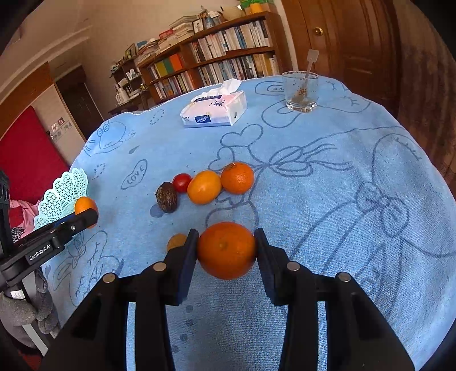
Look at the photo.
Query: What distance separates the small tan round fruit at (178, 240) from the camera, in cm? Digits only.
Result: 16.5
Query: What's the overall length of the dark round fruit at (167, 196), in cm? Digits only.
Result: 3.9
Query: How far do you reckon the tissue pack at (222, 110) is from the small tan round fruit at (178, 240), in cm? Digits only.
Result: 24.6
Query: How much distance separates the camera from the tissue pack, in cm? Digits only.
Result: 30.6
